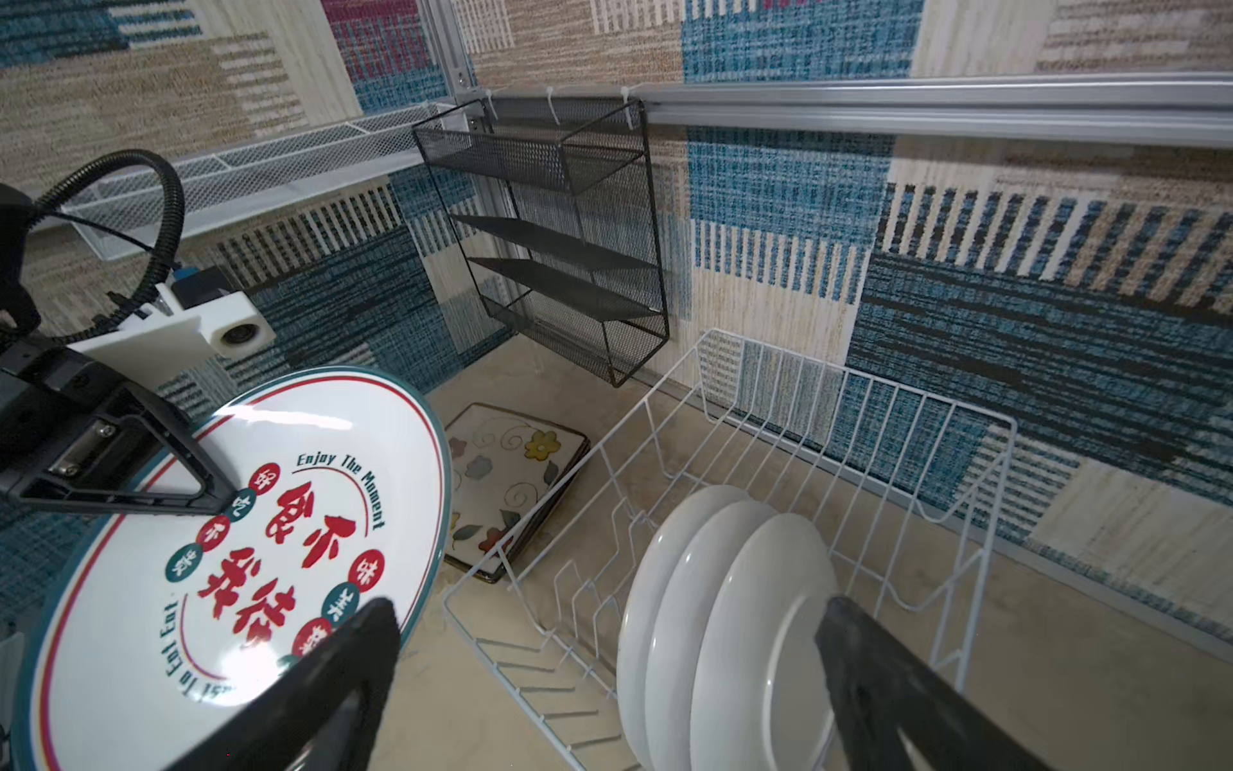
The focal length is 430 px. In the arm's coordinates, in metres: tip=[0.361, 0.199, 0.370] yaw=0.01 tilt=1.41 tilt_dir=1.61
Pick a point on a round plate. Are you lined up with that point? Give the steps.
Round plate: pixel (233, 554)
Going straight down, the gripper lands: below the picture
Offset right in the picture ≈ -0.214 m
Offset up in the picture ≈ 0.087 m
Picture right, in the arm's axes = (cos(yaw), sin(yaw)) = (cos(0.01), sin(0.01)) = (1.000, 0.010)
Picture up, in the arm's axes = (-sin(yaw), cos(yaw)) = (-0.010, 1.000)
Move = offset right * picture right + offset up * picture up = -0.214 * (1.000, 0.010) + 0.087 * (-0.010, 1.000) = (-0.215, 0.085) m
New position = tip + move = (0.361, 0.199) + (-0.215, 0.085) = (0.146, 0.284) m
Distance to move = sqrt((-0.215)^2 + 0.085^2) = 0.231 m
Lined up (within 0.02 m)? 0.231 >= 0.02, so no
